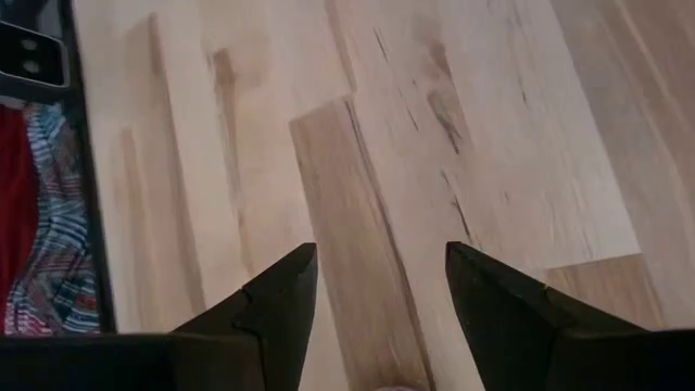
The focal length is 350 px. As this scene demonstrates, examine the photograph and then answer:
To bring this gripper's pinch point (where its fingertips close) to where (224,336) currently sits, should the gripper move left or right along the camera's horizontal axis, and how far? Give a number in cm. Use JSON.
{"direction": "left", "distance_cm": 3.1}

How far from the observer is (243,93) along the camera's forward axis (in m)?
0.211

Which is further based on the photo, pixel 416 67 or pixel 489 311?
pixel 416 67

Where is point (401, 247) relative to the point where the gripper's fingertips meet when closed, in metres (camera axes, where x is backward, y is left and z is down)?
(-0.055, -0.011, 0.006)

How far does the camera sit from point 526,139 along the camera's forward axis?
143 millimetres

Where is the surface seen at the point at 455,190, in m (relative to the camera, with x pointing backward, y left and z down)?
(-0.155, -0.044, -0.002)

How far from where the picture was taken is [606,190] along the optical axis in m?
0.130

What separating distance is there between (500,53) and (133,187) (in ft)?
0.831

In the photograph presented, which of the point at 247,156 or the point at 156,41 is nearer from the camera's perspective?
the point at 247,156

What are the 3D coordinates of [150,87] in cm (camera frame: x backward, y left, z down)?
(-25.1, 14.7, -7.8)

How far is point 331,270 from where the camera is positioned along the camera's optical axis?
0.180 m

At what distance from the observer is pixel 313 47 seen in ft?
0.625

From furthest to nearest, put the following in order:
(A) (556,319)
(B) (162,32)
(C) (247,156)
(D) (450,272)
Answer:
(B) (162,32), (C) (247,156), (D) (450,272), (A) (556,319)

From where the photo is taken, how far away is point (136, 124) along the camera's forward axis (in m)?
0.256

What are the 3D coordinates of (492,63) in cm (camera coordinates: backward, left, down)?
(-15.0, -5.9, -5.6)

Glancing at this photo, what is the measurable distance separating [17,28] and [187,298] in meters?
0.241

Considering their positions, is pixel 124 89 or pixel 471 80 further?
pixel 124 89

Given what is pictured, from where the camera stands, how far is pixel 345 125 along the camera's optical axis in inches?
7.07

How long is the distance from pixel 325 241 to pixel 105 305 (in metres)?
0.201

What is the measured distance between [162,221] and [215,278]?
0.202ft

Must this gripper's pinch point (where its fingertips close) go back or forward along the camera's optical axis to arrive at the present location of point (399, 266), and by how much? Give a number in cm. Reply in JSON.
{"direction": "forward", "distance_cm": 5.6}

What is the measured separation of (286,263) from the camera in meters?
0.088

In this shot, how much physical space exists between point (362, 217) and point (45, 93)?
0.277 meters

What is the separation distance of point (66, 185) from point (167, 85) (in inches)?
5.38

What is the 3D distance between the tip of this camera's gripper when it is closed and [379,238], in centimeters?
6.1

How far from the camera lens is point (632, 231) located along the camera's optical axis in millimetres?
127

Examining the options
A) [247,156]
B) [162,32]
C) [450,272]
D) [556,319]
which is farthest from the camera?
[162,32]
